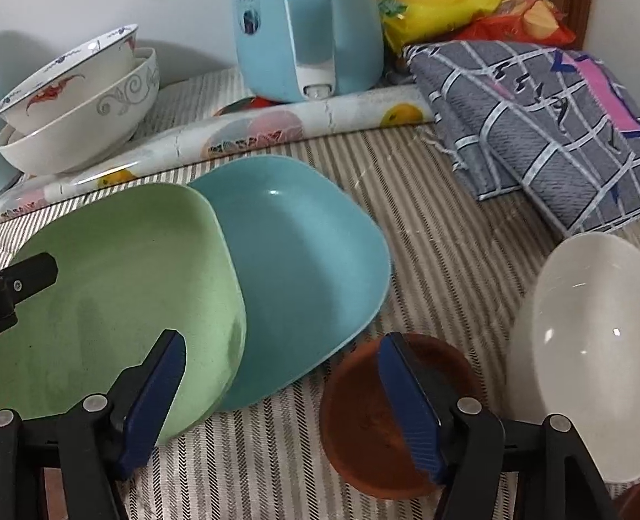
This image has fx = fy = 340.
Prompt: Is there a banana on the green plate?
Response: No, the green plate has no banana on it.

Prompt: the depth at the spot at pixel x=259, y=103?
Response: 303 mm

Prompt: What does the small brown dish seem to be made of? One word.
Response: Clay

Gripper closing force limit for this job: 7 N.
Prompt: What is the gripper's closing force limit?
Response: The gripper's closing force limit is 7 N.

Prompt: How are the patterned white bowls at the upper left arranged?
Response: Stacked together

